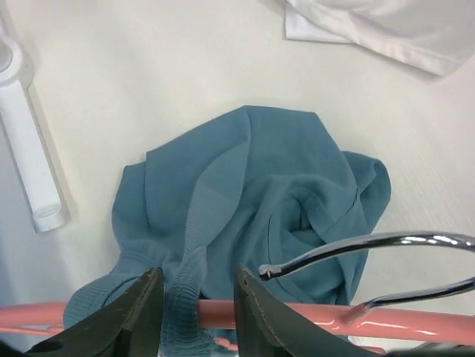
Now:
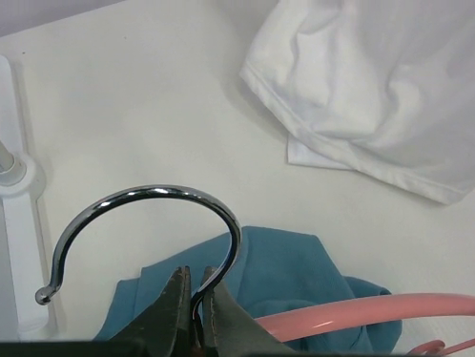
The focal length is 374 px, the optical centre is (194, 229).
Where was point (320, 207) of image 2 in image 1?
[318, 84]
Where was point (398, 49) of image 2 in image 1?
out of view
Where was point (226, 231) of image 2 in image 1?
[227, 111]
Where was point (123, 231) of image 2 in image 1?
[123, 117]
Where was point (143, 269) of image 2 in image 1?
[148, 153]
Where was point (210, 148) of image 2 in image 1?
[204, 24]
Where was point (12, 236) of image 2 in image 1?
[10, 126]
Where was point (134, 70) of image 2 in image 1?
out of view
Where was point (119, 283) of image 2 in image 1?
[125, 168]
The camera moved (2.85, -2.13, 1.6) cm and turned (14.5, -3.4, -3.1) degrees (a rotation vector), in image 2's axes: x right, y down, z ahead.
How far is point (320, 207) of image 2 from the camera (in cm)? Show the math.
In image 1: (318, 84)
Lens distortion: small
With the camera's turn undone = (318, 84) rotated by (-14.5, 3.4, 3.1) degrees = (340, 190)
Disparity in x = 340 − 320 = 20 px
Pixels from centre = 340 − 194 = 146 px
Depth = (focal length × move right − pixels from centre × move ahead) / disparity = (374 × 2.85 − 146 × 1.6) / 20 = (1065.9 − 233.6) / 20 = 832.3 / 20 = 41.6 cm
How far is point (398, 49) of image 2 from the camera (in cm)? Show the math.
In image 1: out of view, so can't triangulate
Depth by eye ≈ 36.9 cm
